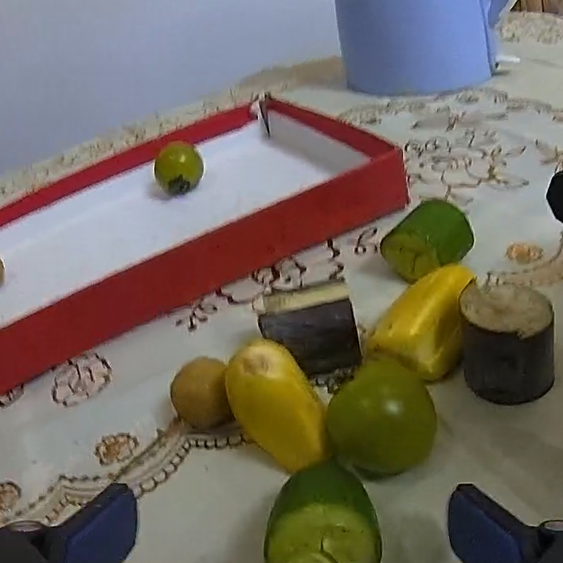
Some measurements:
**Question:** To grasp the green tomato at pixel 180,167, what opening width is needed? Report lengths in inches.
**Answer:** 1.3 in

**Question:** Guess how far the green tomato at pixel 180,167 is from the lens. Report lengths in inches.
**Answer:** 14.9 in

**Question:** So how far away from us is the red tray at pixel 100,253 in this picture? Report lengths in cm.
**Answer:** 35.9 cm

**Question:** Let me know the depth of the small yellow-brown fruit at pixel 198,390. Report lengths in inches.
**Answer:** 8.4 in

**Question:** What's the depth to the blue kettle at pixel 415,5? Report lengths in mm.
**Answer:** 461 mm

